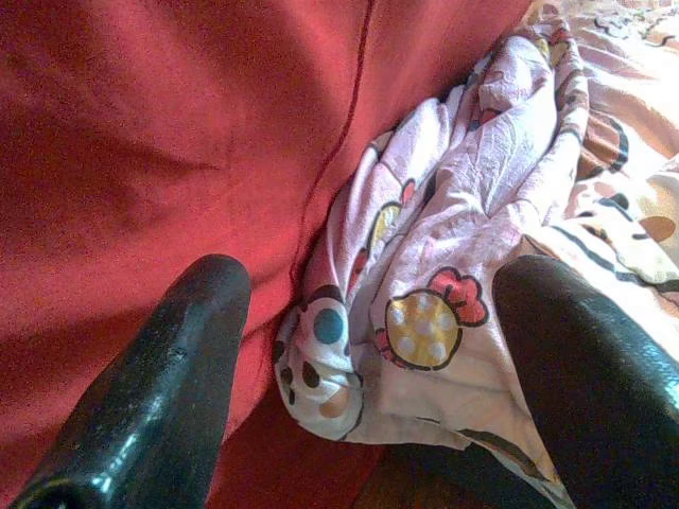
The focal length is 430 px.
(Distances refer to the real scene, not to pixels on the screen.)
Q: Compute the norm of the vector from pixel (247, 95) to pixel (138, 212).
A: A string stretched from pixel (247, 95) to pixel (138, 212) would measure 1.7 in.
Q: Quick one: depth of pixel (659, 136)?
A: From the lens, pixel (659, 136) is about 19.3 in away.
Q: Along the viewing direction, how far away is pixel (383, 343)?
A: The depth of pixel (383, 343) is 14.0 in.
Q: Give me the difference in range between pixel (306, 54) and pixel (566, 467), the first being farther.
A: Along the viewing axis, pixel (306, 54) lies beyond pixel (566, 467) by 2.3 in.
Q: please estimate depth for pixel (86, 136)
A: The camera is separated from pixel (86, 136) by 3.3 in.
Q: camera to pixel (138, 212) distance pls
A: Pixel (138, 212) is at a depth of 4.3 in.
